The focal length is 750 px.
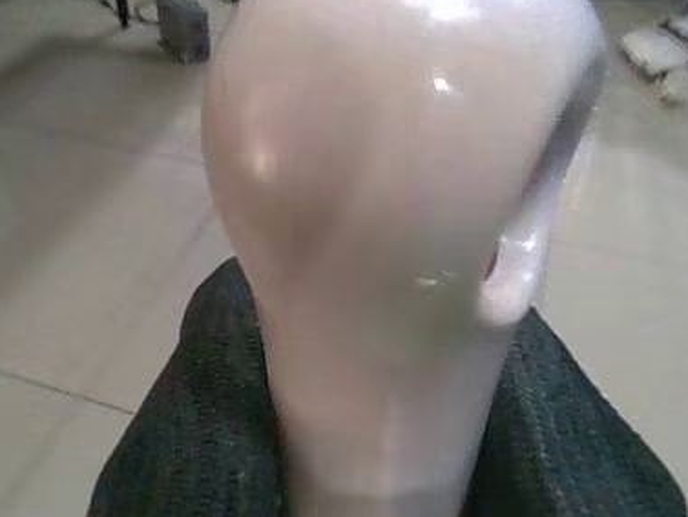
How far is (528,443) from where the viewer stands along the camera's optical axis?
6.6 centimetres

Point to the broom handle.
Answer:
[406,168]

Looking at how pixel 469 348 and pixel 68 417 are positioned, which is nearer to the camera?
pixel 469 348

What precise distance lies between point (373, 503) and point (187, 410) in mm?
18

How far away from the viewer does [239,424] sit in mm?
64

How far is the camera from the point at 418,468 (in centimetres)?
6.3

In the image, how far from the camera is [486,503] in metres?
0.070

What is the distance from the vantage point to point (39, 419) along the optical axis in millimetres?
827

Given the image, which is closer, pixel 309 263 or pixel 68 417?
pixel 309 263

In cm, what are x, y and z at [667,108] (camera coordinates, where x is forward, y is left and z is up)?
(137.7, -58.2, 27.1)

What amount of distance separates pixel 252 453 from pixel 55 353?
0.904 metres

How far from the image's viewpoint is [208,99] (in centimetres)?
6.2

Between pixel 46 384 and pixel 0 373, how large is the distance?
0.198 feet

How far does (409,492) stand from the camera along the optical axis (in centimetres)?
6.5

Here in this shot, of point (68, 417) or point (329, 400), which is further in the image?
point (68, 417)

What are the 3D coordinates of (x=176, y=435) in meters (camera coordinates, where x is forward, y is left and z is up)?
(0.063, 0.014, -0.015)

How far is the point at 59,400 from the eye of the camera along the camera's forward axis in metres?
0.846
